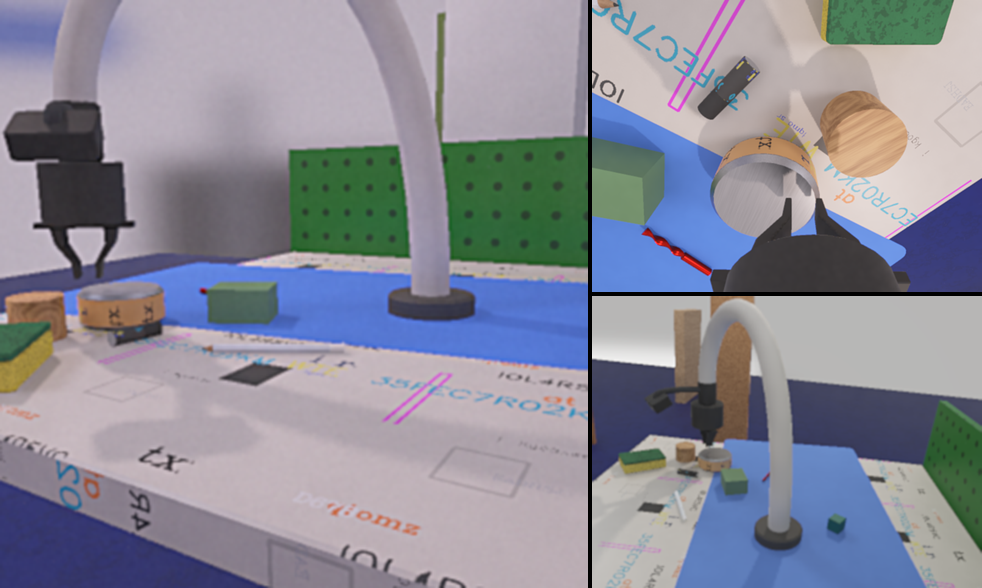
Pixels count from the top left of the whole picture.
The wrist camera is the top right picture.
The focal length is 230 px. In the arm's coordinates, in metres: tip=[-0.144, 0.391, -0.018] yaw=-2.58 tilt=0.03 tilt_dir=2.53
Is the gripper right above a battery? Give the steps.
Battery: pixel (728, 88)
Spot straight below the gripper: (802, 196)
Error right in the image: about -0.050 m
Error up in the image: about 0.074 m
Image right, in the arm's axes = (cos(yaw), sin(yaw)) = (cos(-2.58), sin(-2.58)) = (-0.846, -0.533)
Image up, in the arm's axes = (-sin(yaw), cos(yaw)) = (0.533, -0.846)
Move = error right * image right + error up * image up = -0.050 * (-0.846, -0.533) + 0.074 * (0.533, -0.846) = (0.082, -0.036) m
Target = tip + move = (-0.144, 0.391) + (0.082, -0.036) = (-0.062, 0.355) m
Length of the move = sqrt(0.082^2 + (-0.036)^2) = 0.090 m
Lined up (within 0.02 m)? 0.090 >= 0.02, so no
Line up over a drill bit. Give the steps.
Drill bit: pixel (678, 252)
Spot straight below the gripper: (802, 196)
Error right in the image: about -0.129 m
Error up in the image: about -0.109 m
Image right, in the arm's axes = (cos(yaw), sin(yaw)) = (cos(-2.58), sin(-2.58)) = (-0.846, -0.533)
Image up, in the arm's axes = (-sin(yaw), cos(yaw)) = (0.533, -0.846)
Move = error right * image right + error up * image up = -0.129 * (-0.846, -0.533) + (-0.109) * (0.533, -0.846) = (0.051, 0.161) m
Target = tip + move = (-0.144, 0.391) + (0.051, 0.161) = (-0.093, 0.552) m
Length of the move = sqrt(0.051^2 + 0.161^2) = 0.169 m
Lined up before moving (within 0.02 m)? 0.169 >= 0.02, so no
